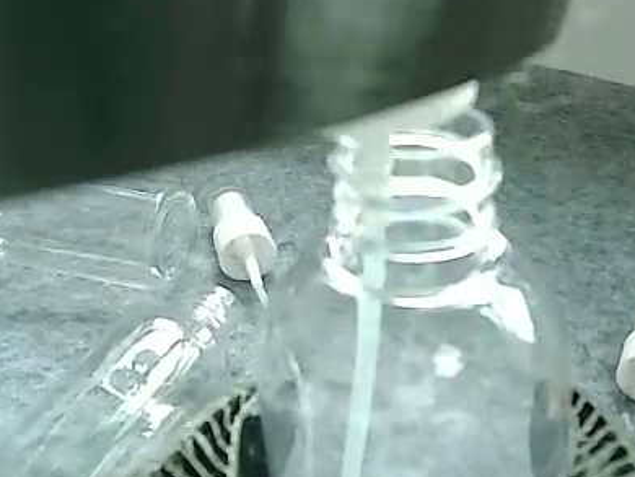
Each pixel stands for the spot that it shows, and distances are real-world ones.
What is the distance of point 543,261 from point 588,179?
69 mm

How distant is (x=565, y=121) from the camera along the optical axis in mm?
392

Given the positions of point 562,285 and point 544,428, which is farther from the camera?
point 562,285

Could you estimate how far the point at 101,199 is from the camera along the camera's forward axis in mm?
343

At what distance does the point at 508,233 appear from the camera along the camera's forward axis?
1.050ft

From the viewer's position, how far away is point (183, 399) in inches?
10.08

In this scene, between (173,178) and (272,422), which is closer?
(272,422)

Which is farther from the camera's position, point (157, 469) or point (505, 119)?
point (505, 119)

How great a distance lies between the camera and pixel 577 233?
12.59 inches

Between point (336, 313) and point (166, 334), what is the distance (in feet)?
0.652

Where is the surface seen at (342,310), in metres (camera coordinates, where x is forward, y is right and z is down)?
(0.091, 0.003, 0.009)

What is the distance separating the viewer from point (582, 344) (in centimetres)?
26.9

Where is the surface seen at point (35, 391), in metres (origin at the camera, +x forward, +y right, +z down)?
(0.259, -0.096, 0.052)

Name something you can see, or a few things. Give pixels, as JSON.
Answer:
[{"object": "clear round bottle", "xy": [404, 352]}]

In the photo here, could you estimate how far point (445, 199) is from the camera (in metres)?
0.083

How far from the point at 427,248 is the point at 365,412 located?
0.076 ft

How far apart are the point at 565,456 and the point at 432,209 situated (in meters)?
0.043

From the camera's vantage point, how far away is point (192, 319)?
28.5 cm
